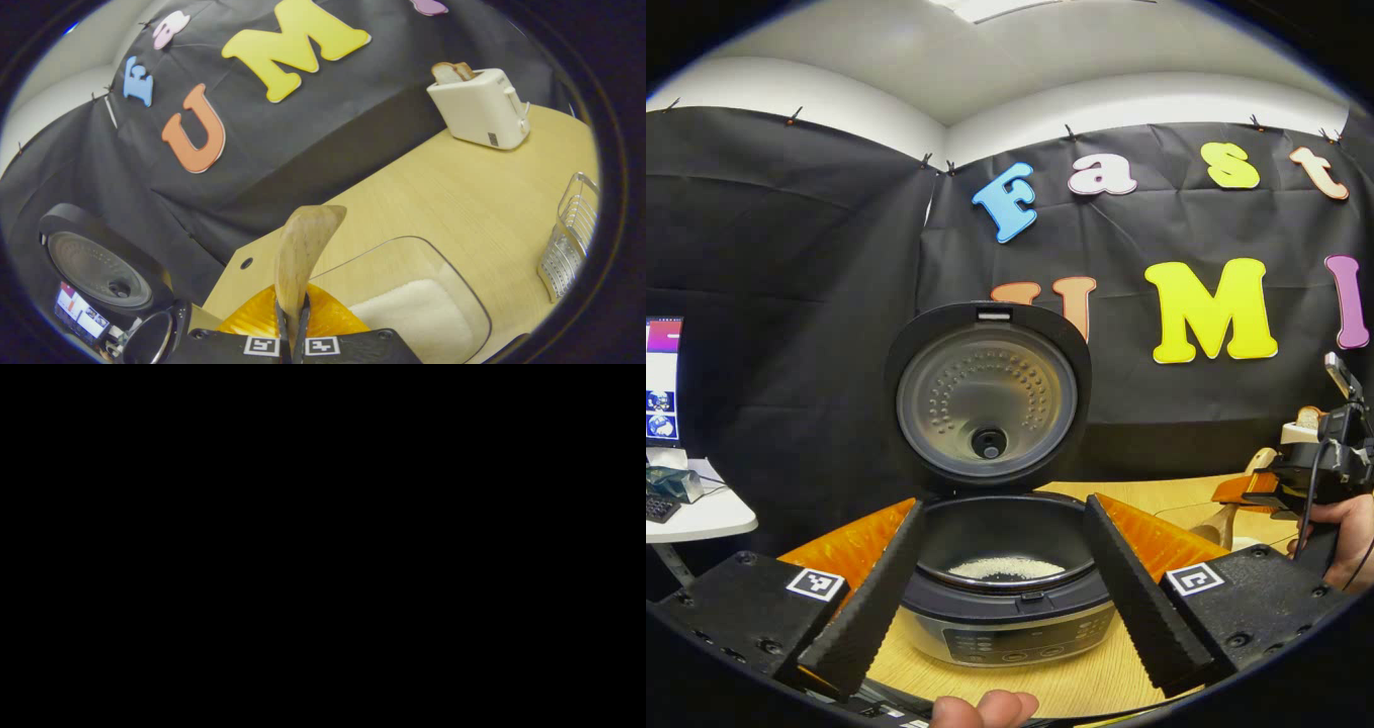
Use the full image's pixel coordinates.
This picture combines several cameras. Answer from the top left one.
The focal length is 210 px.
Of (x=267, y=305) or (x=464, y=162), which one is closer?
(x=267, y=305)

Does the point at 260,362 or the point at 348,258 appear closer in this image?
the point at 260,362

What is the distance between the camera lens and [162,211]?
752 millimetres

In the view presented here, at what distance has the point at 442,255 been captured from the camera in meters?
0.252

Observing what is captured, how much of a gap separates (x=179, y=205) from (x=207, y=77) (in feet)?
2.137

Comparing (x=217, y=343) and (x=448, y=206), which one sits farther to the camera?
(x=448, y=206)

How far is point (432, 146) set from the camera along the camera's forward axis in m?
0.554

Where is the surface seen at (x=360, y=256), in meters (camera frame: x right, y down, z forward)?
(0.075, 0.152, 0.358)

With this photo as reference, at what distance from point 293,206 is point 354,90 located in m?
0.485

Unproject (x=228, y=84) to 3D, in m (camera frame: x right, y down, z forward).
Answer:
(-0.284, -0.367, 0.555)

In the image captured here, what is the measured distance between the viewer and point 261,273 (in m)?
0.495

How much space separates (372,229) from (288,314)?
1.144 ft

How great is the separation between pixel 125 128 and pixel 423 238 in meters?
1.248

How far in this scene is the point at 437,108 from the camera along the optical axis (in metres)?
0.513

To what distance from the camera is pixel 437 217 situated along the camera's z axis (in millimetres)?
329

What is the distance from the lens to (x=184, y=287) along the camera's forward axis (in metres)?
0.730

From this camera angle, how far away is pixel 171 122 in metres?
0.636

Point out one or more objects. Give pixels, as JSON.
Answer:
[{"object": "wooden spoon", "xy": [302, 251]}]
